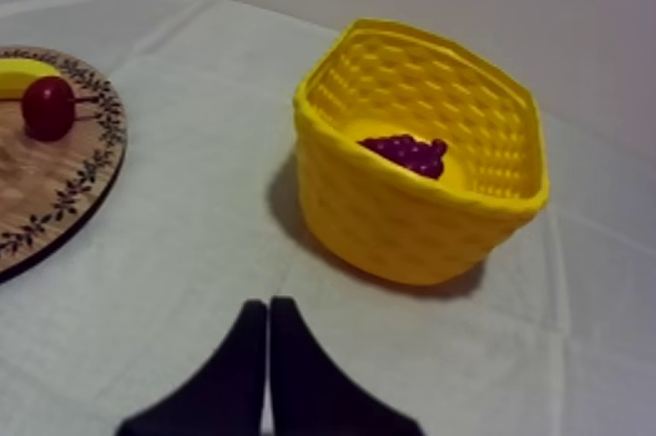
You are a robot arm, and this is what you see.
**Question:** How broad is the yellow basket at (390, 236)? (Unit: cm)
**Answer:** 16.7 cm

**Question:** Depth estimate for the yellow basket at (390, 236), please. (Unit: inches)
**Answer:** 11.6 in

